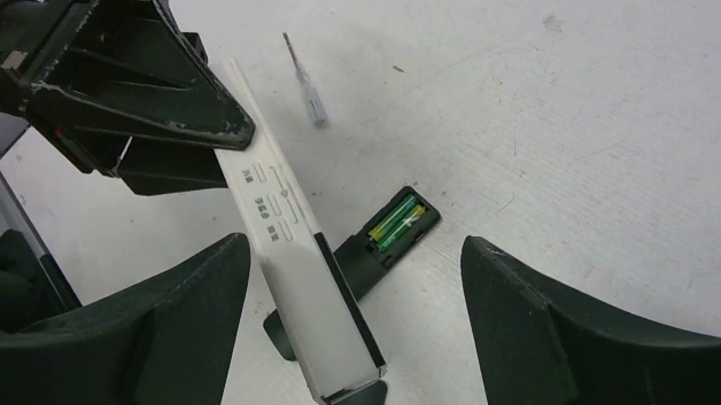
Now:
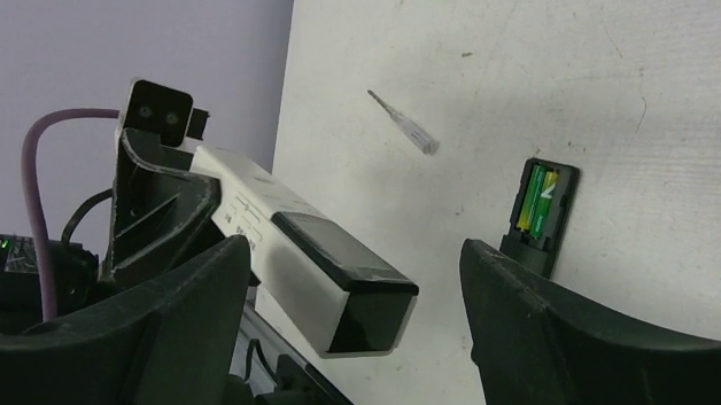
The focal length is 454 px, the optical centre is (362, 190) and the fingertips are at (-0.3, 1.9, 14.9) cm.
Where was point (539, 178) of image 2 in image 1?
[408, 205]
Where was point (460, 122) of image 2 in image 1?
[361, 120]
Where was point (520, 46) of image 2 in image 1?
[446, 94]
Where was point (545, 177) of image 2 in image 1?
[414, 207]
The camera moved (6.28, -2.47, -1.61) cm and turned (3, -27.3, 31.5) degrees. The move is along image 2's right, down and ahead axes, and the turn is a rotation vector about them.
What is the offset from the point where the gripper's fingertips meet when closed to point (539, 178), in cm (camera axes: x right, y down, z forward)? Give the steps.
Match in image 1: (408, 205)
Lens distortion: small
With the camera's turn undone = (408, 205) rotated by (-3, 27.3, -31.5) degrees = (654, 135)
Parallax in x = 654 - 539 = 115 px
Pixels from centre = 654 - 362 = 292 px
Depth = (focal length * move right - pixels from centre * move ahead) / parallax = (454 * 6.28 - 292 * (-1.61)) / 115 = (2851.12 - (-470.12)) / 115 = 3321.24 / 115 = 28.9 cm
Right of the camera = (x - centre x) * depth / focal length = (539 - 362) * 28.9 / 454 = 11.3 cm
Down from the camera = (y - centre y) * depth / focal length = (178 - 190) * 28.9 / 454 = -0.8 cm
From the fingertips = (right, down, depth) - fingertips = (11.3, -0.8, 28.9) - (-0.3, 1.9, 14.9) = (11.6, -2.7, 14.0) cm
Between the fingers? no
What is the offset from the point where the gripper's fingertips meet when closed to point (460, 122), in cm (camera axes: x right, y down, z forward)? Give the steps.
Match in image 1: (361, 120)
Lens distortion: small
With the camera's turn undone = (361, 120) rotated by (-3, 27.3, -31.5) degrees = (546, 87)
Parallax in x = 546 - 460 = 86 px
Pixels from centre = 546 - 362 = 184 px
Depth = (focal length * move right - pixels from centre * move ahead) / parallax = (454 * 6.28 - 184 * (-1.61)) / 86 = (2851.12 - (-296.24)) / 86 = 3147.36 / 86 = 36.6 cm
Right of the camera = (x - centre x) * depth / focal length = (460 - 362) * 36.6 / 454 = 7.9 cm
Down from the camera = (y - centre y) * depth / focal length = (122 - 190) * 36.6 / 454 = -5.5 cm
From the fingertips = (right, down, depth) - fingertips = (7.9, -5.5, 36.6) - (-0.3, 1.9, 14.9) = (8.2, -7.4, 21.7) cm
Between the fingers? no
